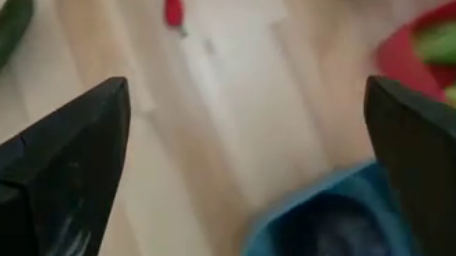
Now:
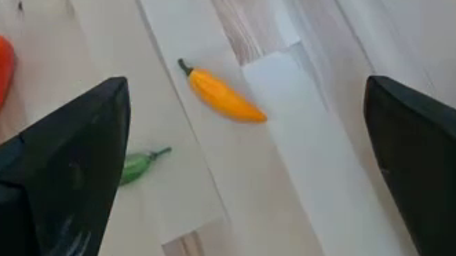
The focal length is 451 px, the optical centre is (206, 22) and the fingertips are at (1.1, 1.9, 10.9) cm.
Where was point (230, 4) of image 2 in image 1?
[94, 72]
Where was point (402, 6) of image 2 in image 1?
[244, 80]
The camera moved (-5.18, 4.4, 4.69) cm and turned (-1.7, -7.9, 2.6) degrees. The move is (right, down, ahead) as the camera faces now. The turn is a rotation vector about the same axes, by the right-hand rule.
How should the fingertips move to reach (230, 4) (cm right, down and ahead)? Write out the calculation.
Same point in image 1: (94, 72)
Lens distortion: small
With the camera's turn undone = (94, 72) rotated by (1.7, 7.9, -2.6) degrees = (160, 61)
Shift in x = 160 - 230 = -70 px
Pixels from centre = 160 - 206 = -46 px
Depth = (focal length * move right - pixels from centre * move ahead) / shift = (451 * (-5.18) - (-46) * 4.69) / (-70) = (-2336.18 - (-215.74)) / (-70) = -2120.44 / (-70) = 30.3 cm
Right of the camera = (x - centre x) * depth / focal length = (230 - 206) * 30.3 / 451 = 1.6 cm
Down from the camera = (y - centre y) * depth / focal length = (4 - 22) * 30.3 / 451 = -1.2 cm
Offset = (right, down, depth) - fingertips = (1.6, -1.2, 30.3) - (1.1, 1.9, 10.9) = (0.5, -3.1, 19.4) cm
Would closing now pinch that exact spot? no
